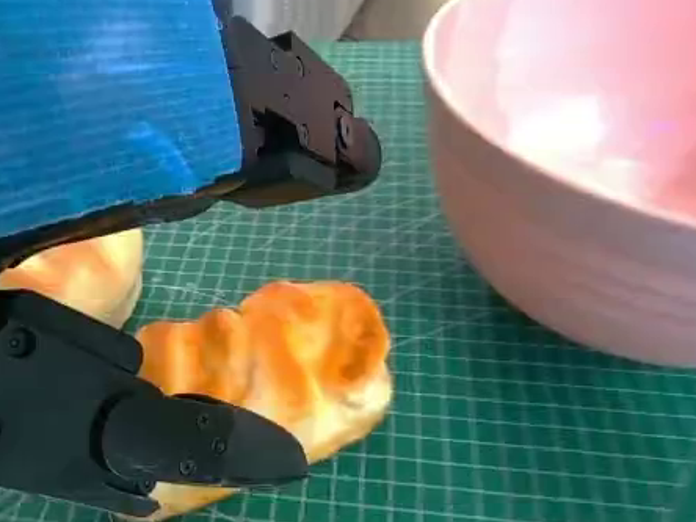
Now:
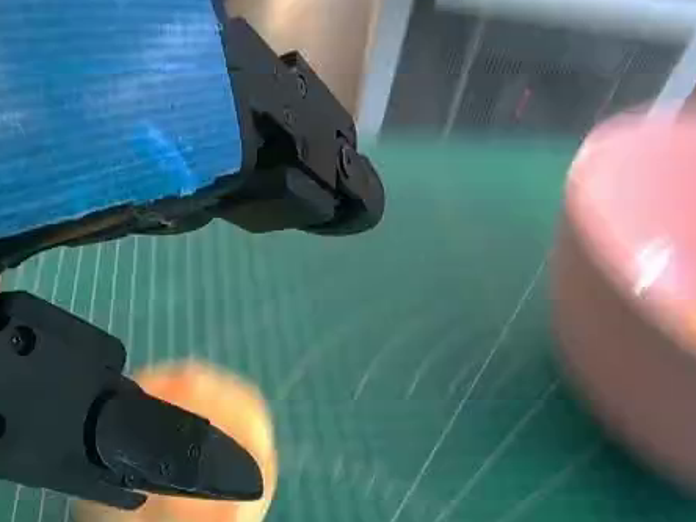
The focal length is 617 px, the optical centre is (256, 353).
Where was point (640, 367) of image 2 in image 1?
[460, 188]
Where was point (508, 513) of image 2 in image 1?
hidden
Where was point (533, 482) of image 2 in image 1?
[402, 336]
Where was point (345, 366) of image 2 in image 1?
[261, 228]
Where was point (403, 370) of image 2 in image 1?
[316, 236]
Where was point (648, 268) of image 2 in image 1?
[609, 154]
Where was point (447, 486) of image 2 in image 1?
hidden
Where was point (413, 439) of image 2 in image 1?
hidden
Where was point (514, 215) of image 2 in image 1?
hidden
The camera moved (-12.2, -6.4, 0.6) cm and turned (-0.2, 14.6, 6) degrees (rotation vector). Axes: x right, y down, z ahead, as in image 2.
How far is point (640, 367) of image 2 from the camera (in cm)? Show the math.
Same point in image 1: (460, 188)
Lens distortion: small
Corrected for the turn = (460, 188) rotated by (0.2, -14.6, -6) degrees = (279, 182)
Disparity in x = 279 - 640 = -361 px
Pixels from centre = 279 - 256 = 23 px
Depth = (focal length * move right - pixels from centre * move ahead) / disparity = (617 * (-12.2) - 23 * 0.6) / (-361) = (-7527.4 - 13.8) / (-361) = -7541.2 / (-361) = 20.9 cm
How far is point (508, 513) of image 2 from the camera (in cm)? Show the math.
Same point in image 1: hidden, so can't triangulate
Depth ~ 24.4 cm
